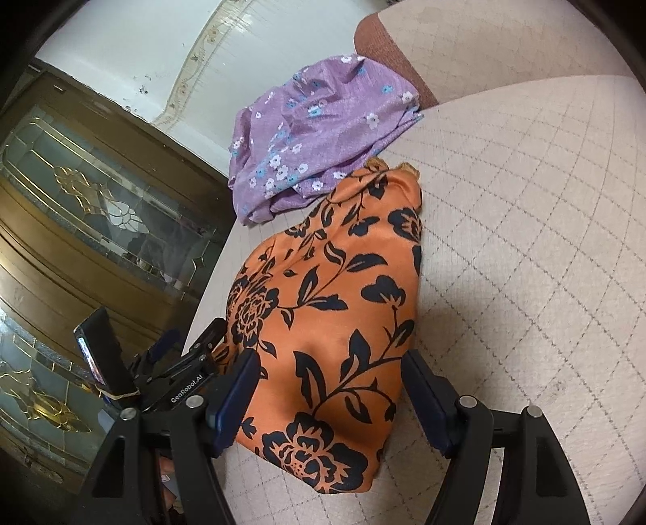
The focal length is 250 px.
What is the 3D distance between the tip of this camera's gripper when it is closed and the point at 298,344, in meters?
0.055

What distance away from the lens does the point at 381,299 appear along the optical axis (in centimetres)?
15.7

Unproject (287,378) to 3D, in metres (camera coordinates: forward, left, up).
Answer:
(0.170, 0.029, -0.068)

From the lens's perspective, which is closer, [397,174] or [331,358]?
[331,358]

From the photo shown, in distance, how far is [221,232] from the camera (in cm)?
102.1

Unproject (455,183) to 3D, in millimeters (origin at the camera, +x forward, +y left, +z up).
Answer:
(211, -129, 101)

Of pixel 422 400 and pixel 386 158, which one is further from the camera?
pixel 386 158

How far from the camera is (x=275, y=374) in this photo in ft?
0.591

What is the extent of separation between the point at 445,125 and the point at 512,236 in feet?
0.729

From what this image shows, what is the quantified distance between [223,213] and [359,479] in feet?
3.708

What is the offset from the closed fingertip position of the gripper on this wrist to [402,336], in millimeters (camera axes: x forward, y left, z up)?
(23, -47, 3)

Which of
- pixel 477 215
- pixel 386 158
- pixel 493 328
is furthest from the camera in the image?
pixel 386 158

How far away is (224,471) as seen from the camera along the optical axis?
226 millimetres

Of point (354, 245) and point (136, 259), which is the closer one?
point (354, 245)

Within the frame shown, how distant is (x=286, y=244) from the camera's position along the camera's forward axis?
1.003ft

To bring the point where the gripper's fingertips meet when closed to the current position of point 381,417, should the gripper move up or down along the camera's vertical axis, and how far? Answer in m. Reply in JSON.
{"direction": "down", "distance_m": 0.042}

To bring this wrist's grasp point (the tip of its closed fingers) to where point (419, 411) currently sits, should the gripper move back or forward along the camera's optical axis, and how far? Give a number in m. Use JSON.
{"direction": "back", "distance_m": 0.047}

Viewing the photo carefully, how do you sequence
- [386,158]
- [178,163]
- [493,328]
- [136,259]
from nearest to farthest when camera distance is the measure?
[493,328] < [386,158] < [136,259] < [178,163]

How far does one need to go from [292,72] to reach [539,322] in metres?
0.876

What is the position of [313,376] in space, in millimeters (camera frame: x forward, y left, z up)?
(155, 9, -61)

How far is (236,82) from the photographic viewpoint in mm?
629

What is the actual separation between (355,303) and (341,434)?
8.4cm

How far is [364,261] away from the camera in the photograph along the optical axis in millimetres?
177

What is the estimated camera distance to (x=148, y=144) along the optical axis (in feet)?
2.461

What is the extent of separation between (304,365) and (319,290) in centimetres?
5.9

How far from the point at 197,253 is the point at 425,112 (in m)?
0.955

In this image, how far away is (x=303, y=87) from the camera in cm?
40.2
